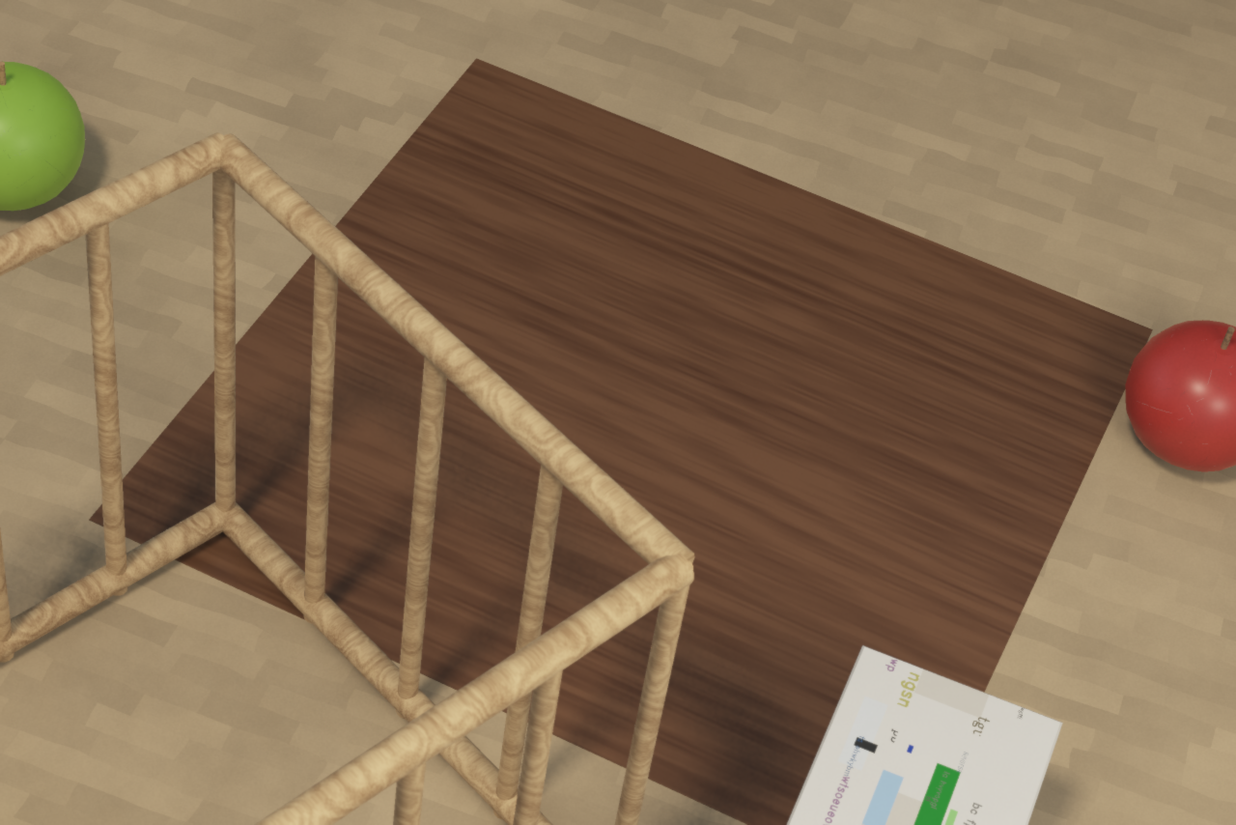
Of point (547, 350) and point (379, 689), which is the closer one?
point (379, 689)

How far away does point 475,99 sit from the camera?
1.08 m

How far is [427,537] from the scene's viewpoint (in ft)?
2.60

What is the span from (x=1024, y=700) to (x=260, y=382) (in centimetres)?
31.3

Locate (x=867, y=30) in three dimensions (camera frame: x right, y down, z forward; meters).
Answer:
(0.115, -0.176, 1.148)

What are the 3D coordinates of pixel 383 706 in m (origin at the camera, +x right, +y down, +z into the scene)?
(-0.081, 0.102, 0.868)

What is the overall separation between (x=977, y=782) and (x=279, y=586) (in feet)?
0.85

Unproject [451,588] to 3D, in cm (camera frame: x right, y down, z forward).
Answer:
(-6.0, 6.4, 90.5)

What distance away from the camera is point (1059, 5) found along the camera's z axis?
3.861 feet

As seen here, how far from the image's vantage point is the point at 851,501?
0.95 m

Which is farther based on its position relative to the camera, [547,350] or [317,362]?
[547,350]

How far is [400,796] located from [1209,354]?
0.43 meters

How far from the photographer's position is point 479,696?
0.64 metres

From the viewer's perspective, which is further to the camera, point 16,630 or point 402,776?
point 16,630

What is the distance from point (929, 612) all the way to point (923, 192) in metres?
0.23

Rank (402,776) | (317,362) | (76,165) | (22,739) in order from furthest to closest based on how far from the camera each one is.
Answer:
(76,165) > (22,739) > (317,362) > (402,776)

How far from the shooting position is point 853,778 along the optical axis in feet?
2.57

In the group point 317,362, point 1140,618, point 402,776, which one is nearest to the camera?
point 402,776

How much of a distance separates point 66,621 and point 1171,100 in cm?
56.3

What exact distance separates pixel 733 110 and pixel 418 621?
14.21 inches

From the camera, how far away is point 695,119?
1.09 m

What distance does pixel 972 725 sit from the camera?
0.80 meters

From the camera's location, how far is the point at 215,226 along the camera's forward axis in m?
0.80
